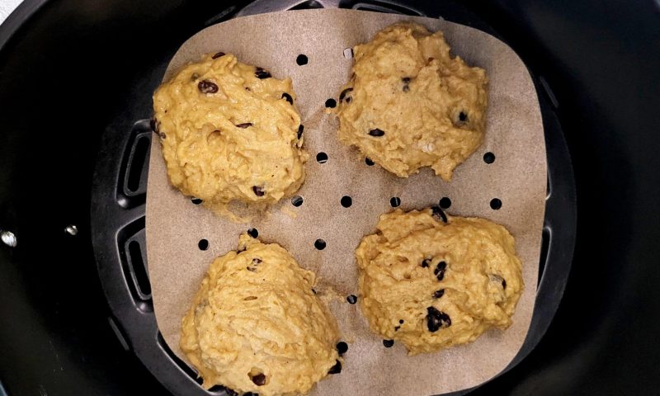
> Can you estimate how wide the pumpkin cookie dough at (436,278) actually is? Use inches. Number only.
3.1
